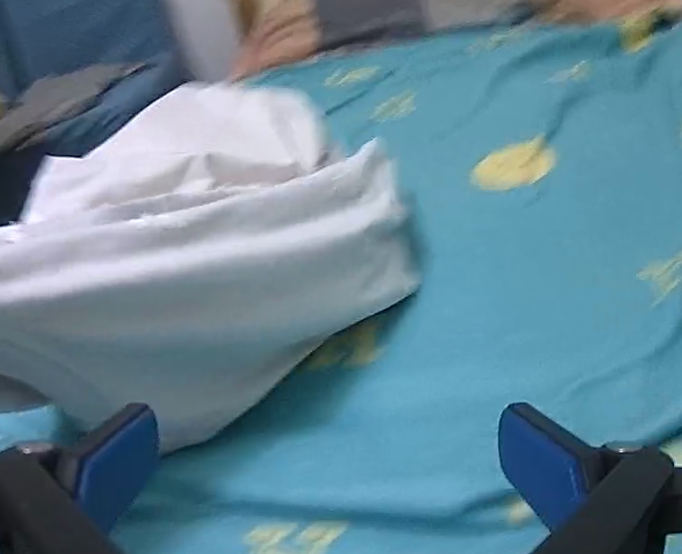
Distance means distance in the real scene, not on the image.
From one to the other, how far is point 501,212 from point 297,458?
0.25 m

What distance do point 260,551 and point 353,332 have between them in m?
0.16

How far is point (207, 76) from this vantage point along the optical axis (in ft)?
4.63

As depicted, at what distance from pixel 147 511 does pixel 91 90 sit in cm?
95.7

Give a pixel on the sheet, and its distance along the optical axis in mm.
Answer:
[588, 256], 404 mm

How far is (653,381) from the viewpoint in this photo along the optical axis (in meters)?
0.30

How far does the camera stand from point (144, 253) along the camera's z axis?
284mm

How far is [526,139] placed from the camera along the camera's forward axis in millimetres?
561

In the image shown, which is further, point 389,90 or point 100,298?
point 389,90

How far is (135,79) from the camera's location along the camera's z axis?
1.15 meters

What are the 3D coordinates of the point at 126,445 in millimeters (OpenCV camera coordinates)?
(-38, 30, 112)

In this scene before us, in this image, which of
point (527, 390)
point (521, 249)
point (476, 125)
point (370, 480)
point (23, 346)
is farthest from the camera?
point (476, 125)

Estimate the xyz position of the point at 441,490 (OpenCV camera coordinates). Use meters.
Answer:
(0.042, 0.090, 0.267)

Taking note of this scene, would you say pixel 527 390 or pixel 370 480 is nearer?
pixel 370 480

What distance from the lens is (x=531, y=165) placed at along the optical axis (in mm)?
521

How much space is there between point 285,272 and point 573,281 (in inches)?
7.00

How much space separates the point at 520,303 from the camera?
15.07 inches

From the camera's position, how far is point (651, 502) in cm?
7.7
